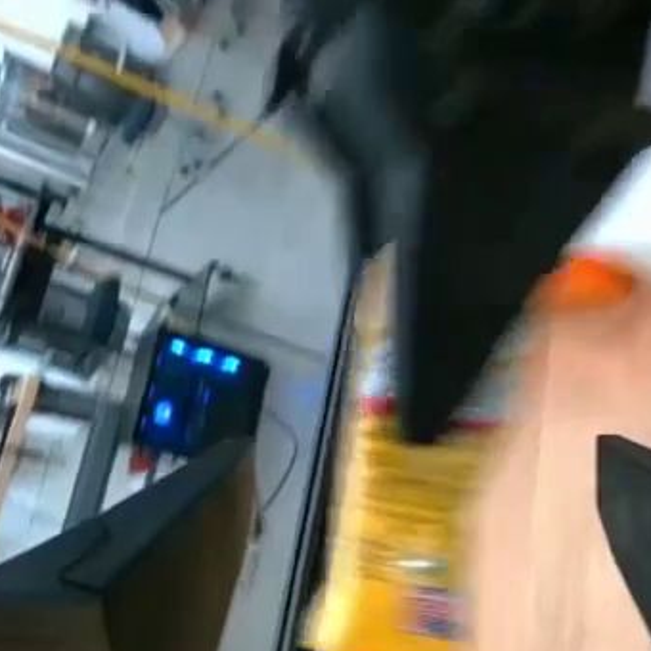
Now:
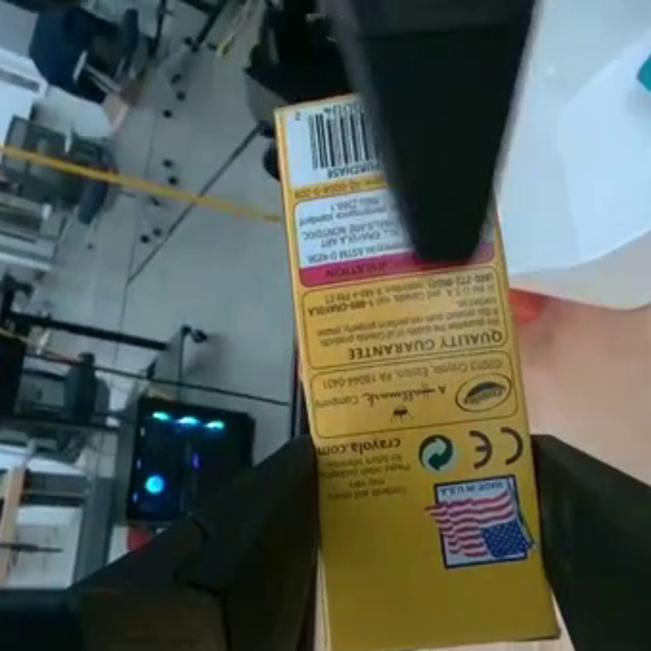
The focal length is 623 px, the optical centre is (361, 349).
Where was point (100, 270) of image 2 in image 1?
[135, 195]
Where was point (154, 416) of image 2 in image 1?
[171, 346]
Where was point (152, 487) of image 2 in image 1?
[160, 416]
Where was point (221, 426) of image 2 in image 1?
[236, 365]
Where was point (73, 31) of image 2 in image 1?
out of view
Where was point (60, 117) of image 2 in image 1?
[116, 31]
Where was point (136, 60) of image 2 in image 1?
out of view
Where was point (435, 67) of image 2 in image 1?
moved
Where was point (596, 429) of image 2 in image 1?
out of view
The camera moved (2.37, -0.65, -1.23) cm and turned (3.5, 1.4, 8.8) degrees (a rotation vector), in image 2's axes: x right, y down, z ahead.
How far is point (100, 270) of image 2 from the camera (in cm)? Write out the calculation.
Same point in image 1: (135, 195)
Lens distortion: small
Without the rotation = (135, 195) rotated by (-3.5, -1.4, -8.8) degrees = (102, 271)
Shift in x = 102 − 100 = 2 px, too small to triangulate
Estimated depth ≈ 455.5 cm
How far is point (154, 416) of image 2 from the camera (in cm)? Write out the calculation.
Same point in image 1: (171, 346)
Lens distortion: small
Without the rotation = (171, 346) rotated by (-3.5, -1.4, -8.8) degrees = (158, 415)
Shift in x = 158 − 154 = 4 px, too small to triangulate
Estimated depth ≈ 238.2 cm
